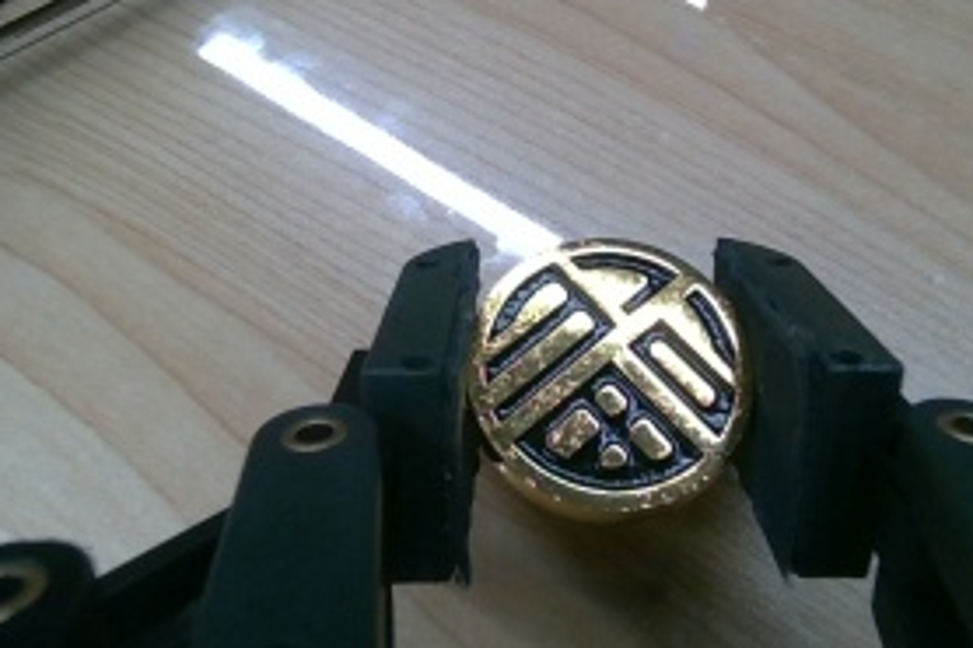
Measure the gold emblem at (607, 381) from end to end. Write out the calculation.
Actual size ≈ 2.8 cm
Endpoints: (573, 243), (639, 508)
Apparent size = sqrt((639 - 573)^2 + (508 - 243)^2) = 273 px
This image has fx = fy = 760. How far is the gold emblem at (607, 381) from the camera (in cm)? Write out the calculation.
Depth = focal length * actual size / apparent size = 760 * 2.8 / 273 = 7.8 cm
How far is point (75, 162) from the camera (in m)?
0.137
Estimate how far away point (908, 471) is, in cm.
6.4
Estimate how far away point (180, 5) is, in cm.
15.5
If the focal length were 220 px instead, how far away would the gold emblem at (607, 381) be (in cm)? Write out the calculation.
Depth = focal length * actual size / apparent size = 220 * 2.8 / 273 = 2.3 cm
